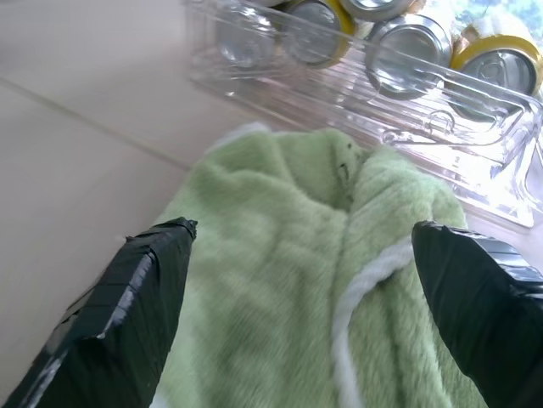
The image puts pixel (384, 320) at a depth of 0.116 m.
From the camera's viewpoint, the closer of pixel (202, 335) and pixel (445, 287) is pixel (445, 287).
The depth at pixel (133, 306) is 0.060 m.
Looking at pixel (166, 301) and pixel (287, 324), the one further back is pixel (287, 324).
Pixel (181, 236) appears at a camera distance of 0.092 m.
